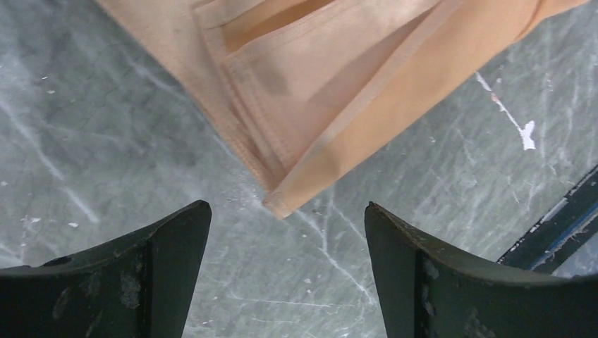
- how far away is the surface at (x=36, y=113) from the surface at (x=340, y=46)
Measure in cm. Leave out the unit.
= 14.1
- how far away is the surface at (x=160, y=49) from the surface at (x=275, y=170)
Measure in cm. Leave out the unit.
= 8.0
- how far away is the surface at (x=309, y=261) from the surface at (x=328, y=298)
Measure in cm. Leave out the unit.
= 5.5
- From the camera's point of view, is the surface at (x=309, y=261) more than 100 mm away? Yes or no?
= yes
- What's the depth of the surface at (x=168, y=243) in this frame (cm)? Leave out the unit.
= 10.2
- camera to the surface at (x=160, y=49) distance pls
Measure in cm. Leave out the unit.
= 13.1
